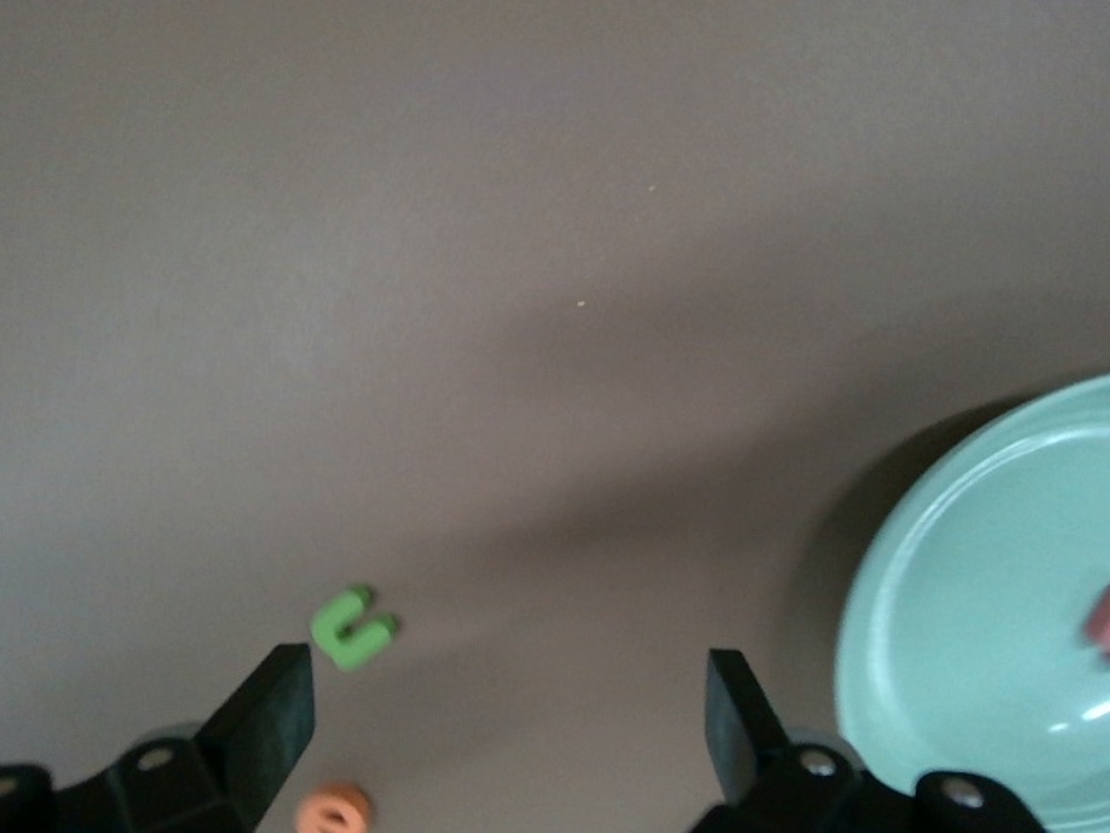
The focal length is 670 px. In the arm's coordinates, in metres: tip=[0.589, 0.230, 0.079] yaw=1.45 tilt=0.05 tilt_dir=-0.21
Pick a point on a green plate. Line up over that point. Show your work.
Green plate: at (968, 669)
Going straight down, the gripper lands at: (528, 546)
Gap right in the image ~ 0.163 m
Gap up in the image ~ -0.048 m
Image right, in the arm's axes = (cos(yaw), sin(yaw)) = (cos(1.45), sin(1.45)) = (0.121, 0.993)
Image up, in the arm's axes = (-sin(yaw), cos(yaw)) = (-0.993, 0.121)
Move = gap right * image right + gap up * image up = 0.163 * (0.121, 0.993) + (-0.048) * (-0.993, 0.121) = (0.067, 0.156) m
New position = tip + move = (0.589, 0.230) + (0.067, 0.156) = (0.656, 0.386) m
Distance to move = sqrt(0.067**2 + 0.156**2) = 0.170 m
Lined up already (within 0.02 m)? 0.170 >= 0.02, so no
